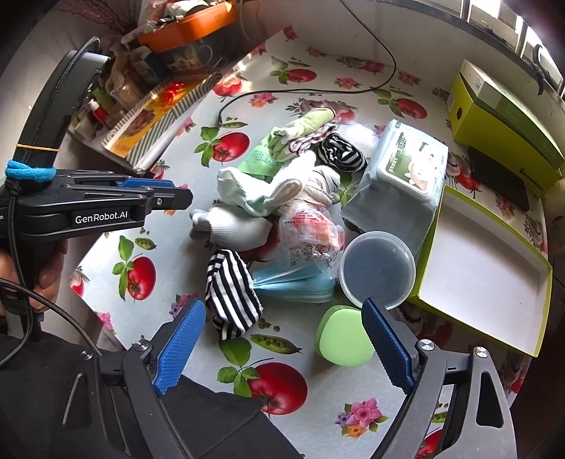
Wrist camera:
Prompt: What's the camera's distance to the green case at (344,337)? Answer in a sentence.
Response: The distance between the lens and the green case at (344,337) is 15.8 cm.

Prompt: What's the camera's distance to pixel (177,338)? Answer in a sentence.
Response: The distance between the lens and pixel (177,338) is 8.0 cm.

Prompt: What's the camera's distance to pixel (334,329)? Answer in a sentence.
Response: The distance between the lens and pixel (334,329) is 16.2 cm.

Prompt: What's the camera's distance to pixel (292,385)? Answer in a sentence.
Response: The distance between the lens and pixel (292,385) is 20.1 cm.

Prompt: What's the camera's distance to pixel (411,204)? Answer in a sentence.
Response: The distance between the lens and pixel (411,204) is 18.9 cm.

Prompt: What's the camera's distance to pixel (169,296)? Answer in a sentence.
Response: The distance between the lens and pixel (169,296) is 26.0 cm.

